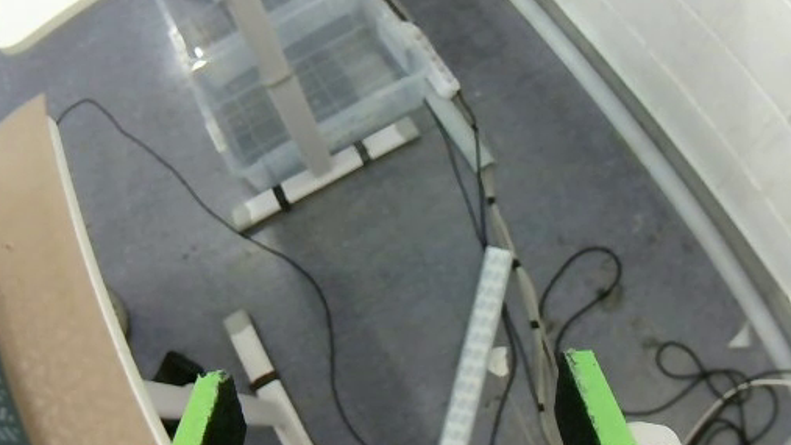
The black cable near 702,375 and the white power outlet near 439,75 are 95.8 cm apart.
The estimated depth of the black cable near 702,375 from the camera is 115.8 cm.
